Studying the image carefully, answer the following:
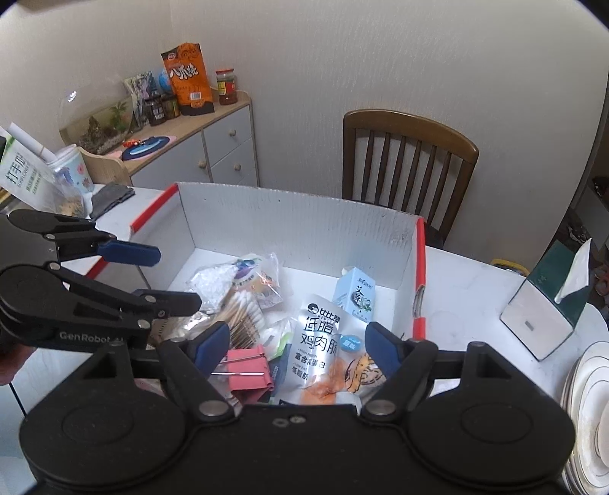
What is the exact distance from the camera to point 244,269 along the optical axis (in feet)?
0.92

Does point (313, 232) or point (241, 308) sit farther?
point (313, 232)

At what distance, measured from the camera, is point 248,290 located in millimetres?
268

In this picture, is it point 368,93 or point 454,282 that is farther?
point 368,93

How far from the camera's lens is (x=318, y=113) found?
89.7 cm

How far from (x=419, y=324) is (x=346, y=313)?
3.34 inches

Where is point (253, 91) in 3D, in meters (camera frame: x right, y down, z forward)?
(-0.170, -0.623, 0.906)

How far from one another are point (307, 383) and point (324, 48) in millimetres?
935

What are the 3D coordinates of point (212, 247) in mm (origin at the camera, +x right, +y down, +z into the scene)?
(-117, -17, 369)

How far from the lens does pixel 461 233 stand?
1.00m

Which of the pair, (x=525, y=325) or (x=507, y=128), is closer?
(x=525, y=325)

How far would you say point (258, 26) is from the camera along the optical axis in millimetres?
718

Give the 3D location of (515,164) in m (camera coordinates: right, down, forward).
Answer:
(0.745, -0.330, 0.727)

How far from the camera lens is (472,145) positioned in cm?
66.3

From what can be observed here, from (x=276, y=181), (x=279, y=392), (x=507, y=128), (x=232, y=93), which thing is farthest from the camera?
(x=276, y=181)

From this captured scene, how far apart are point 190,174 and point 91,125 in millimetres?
353

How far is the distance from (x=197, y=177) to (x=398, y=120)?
64.8 centimetres

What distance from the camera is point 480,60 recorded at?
1.833 ft

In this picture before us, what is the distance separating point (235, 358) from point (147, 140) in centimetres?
70.8

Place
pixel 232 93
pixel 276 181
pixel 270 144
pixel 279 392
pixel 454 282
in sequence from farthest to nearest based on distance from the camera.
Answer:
pixel 276 181 → pixel 270 144 → pixel 232 93 → pixel 454 282 → pixel 279 392

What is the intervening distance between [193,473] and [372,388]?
0.648 ft

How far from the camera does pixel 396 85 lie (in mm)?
734

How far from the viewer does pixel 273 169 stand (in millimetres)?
1130
